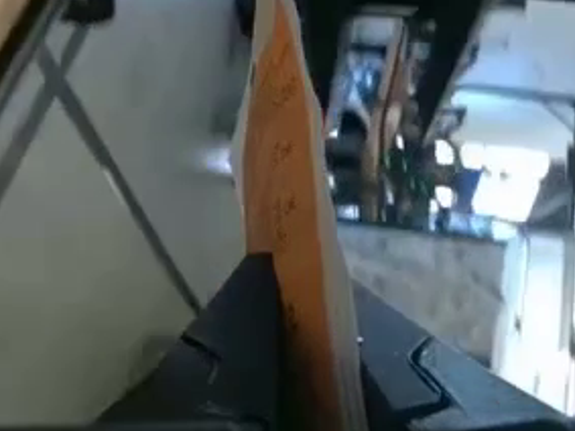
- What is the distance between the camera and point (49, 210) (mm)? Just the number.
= 2027
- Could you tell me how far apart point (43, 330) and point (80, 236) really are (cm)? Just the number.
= 33.5
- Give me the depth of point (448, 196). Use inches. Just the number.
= 159.2
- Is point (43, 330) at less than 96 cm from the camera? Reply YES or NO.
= NO
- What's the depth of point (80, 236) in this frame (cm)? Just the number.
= 225.2
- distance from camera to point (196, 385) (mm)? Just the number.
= 65
